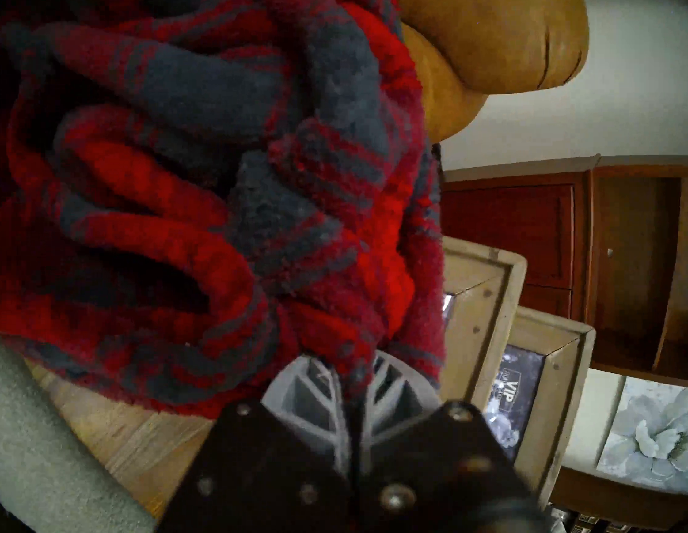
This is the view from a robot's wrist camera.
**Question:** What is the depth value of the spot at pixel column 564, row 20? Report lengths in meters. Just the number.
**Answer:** 0.377

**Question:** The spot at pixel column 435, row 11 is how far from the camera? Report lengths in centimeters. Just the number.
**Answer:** 43.5

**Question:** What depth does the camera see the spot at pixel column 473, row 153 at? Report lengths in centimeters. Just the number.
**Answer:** 150.3

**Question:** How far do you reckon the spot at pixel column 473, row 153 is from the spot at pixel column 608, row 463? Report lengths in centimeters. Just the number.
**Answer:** 214.3

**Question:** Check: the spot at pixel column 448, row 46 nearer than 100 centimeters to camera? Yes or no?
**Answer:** Yes.

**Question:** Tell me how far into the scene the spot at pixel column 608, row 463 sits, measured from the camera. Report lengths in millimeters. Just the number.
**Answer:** 1472

